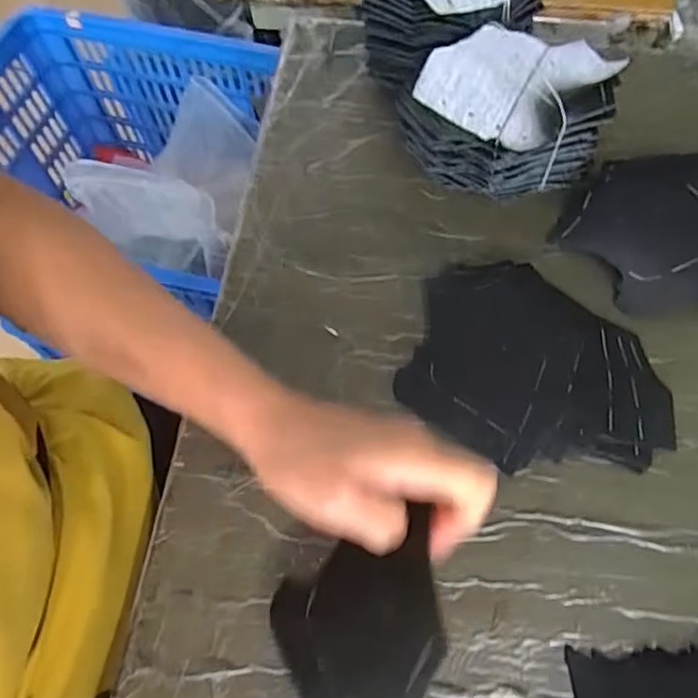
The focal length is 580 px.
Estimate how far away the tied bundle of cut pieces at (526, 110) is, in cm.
45.3
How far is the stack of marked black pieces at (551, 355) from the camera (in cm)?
40.6
